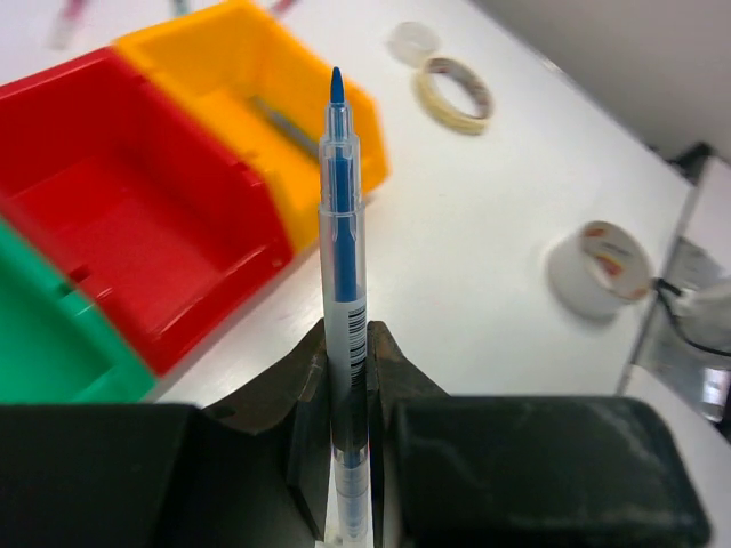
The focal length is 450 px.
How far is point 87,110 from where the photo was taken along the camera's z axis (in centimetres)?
29.7

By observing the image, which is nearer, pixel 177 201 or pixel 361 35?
pixel 177 201

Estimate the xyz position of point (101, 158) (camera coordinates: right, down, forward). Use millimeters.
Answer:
(-201, -91, 331)

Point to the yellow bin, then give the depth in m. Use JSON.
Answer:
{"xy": [244, 56], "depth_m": 0.376}

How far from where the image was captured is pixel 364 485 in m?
0.123

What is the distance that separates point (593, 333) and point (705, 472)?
0.485ft

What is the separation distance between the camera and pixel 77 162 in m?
0.322

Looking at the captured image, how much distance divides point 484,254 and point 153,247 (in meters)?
0.281

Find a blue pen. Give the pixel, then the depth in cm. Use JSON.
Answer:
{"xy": [338, 218], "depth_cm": 9.3}

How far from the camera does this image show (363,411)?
0.114 m

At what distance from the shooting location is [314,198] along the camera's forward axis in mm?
327

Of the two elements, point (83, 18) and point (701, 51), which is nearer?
point (83, 18)

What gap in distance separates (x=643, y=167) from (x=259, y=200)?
0.517m

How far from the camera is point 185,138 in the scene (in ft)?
0.942

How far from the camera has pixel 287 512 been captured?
2.64 inches

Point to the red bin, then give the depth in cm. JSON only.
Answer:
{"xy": [125, 230], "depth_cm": 31.6}

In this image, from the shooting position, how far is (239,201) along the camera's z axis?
29.7 cm

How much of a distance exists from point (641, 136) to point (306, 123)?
55.3 centimetres

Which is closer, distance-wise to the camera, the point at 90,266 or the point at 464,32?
the point at 90,266

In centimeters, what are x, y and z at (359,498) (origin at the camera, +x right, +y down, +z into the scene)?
(-0.3, 6.1, 12.5)
